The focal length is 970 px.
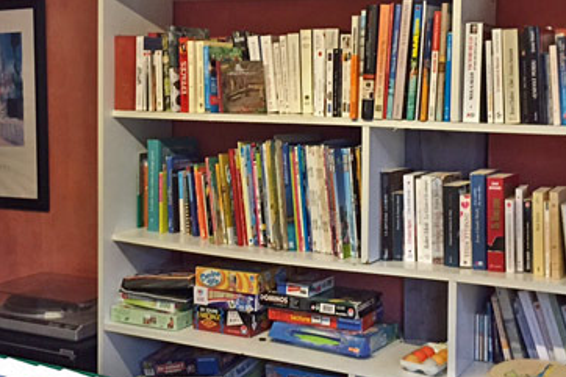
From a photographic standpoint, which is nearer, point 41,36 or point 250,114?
point 250,114

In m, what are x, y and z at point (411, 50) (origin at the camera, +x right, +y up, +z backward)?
(0.36, 0.39, -2.73)

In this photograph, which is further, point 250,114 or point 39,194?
point 39,194

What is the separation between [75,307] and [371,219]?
44.8 inches

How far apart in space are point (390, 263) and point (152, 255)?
0.97m

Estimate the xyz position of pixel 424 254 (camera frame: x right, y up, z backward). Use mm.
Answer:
(405, -188, -2824)

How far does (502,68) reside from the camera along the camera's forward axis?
2.62 metres

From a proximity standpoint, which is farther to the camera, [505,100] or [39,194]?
[39,194]

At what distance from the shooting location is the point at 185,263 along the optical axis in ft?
11.4

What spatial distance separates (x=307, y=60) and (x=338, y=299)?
73 cm

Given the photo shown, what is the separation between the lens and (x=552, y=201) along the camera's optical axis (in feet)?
8.60

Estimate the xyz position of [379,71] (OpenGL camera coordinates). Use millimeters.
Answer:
(273, 335, -2775)

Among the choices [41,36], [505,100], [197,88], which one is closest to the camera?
[505,100]

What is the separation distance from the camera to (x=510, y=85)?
261 cm

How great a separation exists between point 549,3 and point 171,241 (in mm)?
1363

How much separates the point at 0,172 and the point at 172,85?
1.15 metres

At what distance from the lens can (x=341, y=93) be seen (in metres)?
2.87

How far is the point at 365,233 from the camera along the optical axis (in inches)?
111

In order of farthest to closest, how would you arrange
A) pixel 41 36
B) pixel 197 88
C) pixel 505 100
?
pixel 41 36, pixel 197 88, pixel 505 100

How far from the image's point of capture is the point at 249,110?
303cm

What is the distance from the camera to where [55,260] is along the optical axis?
3826 mm

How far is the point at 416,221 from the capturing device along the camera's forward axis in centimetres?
283

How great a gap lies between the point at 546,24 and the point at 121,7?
136cm
